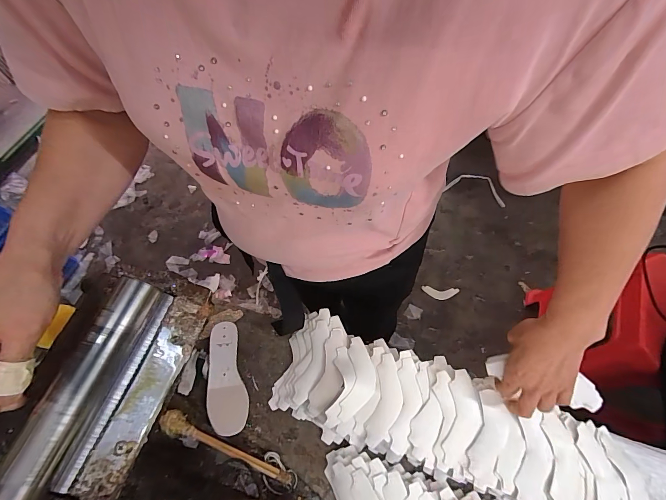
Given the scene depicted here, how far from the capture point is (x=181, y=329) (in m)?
0.310

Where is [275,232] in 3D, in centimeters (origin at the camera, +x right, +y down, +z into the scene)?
(-5.3, -1.6, 30.4)

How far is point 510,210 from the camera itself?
1.407 meters

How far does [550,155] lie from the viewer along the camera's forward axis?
0.230m

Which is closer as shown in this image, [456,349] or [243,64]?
[243,64]

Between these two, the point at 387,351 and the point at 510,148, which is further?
the point at 387,351

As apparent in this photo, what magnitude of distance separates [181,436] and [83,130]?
0.381 meters

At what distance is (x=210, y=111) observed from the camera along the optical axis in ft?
0.706

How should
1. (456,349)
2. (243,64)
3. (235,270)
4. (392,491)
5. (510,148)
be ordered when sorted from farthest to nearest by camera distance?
1. (235,270)
2. (456,349)
3. (392,491)
4. (510,148)
5. (243,64)

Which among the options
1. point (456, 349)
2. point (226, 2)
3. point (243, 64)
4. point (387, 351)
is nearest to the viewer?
point (226, 2)

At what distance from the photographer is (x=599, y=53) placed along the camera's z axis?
0.167 m

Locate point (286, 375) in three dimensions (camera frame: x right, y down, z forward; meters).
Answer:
(-0.069, 0.185, 0.482)

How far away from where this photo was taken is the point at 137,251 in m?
1.422

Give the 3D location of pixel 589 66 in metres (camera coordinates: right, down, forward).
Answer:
(0.137, -0.097, 0.173)

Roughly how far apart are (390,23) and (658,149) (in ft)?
0.726

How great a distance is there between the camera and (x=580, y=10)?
155 mm

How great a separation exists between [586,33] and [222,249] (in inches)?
53.92

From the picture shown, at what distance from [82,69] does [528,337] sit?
484 mm

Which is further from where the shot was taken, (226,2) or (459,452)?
(459,452)

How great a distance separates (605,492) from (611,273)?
12.23 inches

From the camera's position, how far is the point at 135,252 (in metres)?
1.419

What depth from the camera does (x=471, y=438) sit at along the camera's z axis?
423 millimetres

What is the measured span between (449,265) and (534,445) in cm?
91.8
